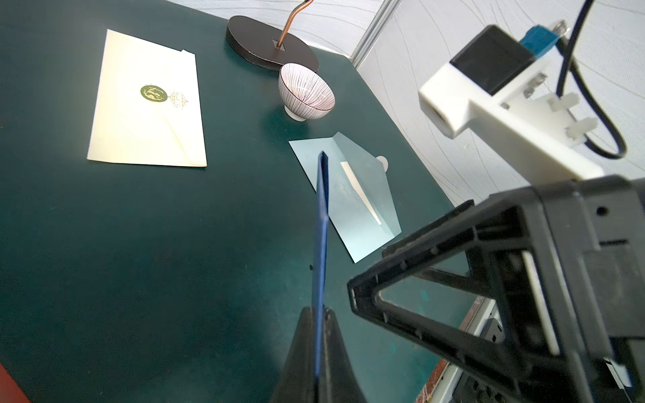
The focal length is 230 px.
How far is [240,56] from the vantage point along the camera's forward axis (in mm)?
448

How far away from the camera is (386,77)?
2.324ft

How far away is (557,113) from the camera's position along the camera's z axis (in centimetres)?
10.6

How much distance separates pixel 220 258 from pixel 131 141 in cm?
16.4

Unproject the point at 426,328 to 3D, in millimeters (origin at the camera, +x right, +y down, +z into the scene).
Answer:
(43, 50, 90)

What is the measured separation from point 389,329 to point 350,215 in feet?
0.896

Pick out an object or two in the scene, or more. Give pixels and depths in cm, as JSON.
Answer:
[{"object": "pale blue envelope", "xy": [359, 196], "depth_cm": 40.8}]

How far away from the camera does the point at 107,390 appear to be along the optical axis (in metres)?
0.162

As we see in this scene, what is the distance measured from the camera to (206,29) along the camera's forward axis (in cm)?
43.8

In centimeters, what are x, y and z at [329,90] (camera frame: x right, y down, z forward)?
(2.0, -19.0, 44.1)

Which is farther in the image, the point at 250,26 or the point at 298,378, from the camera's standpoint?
the point at 250,26

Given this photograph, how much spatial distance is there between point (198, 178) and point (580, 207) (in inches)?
12.09

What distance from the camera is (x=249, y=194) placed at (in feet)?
0.985

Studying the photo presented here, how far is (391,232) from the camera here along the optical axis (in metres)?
0.402

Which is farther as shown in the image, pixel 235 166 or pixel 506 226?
pixel 235 166

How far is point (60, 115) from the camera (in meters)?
0.235

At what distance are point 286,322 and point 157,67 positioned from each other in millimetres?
375
